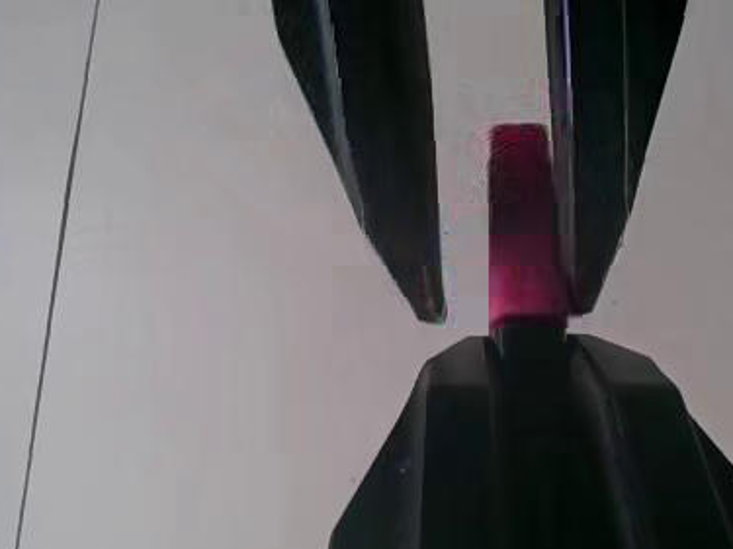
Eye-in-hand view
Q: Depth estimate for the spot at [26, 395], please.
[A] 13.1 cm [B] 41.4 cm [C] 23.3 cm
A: C
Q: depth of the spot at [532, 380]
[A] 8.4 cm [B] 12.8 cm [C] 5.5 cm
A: A
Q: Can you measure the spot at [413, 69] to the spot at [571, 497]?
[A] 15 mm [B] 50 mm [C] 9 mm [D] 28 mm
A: B
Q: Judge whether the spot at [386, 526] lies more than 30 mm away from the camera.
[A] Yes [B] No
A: A
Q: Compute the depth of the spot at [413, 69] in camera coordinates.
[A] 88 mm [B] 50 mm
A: A
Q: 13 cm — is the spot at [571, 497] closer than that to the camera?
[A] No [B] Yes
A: B
